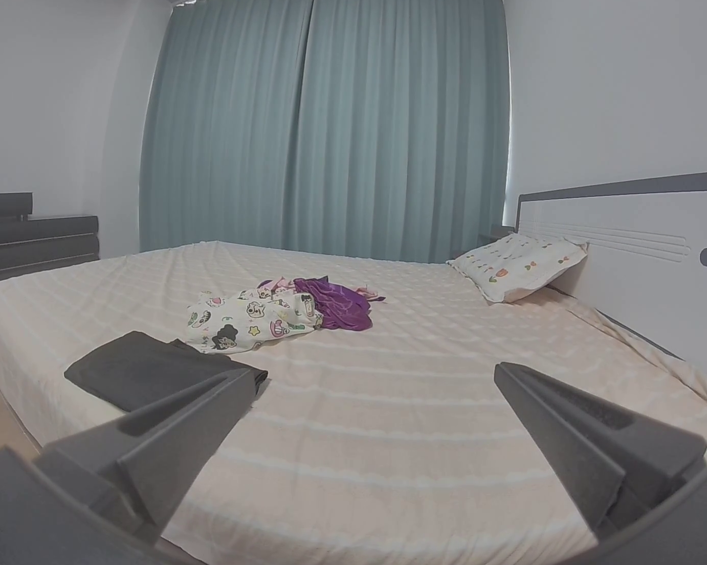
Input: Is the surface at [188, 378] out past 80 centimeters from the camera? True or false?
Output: False.
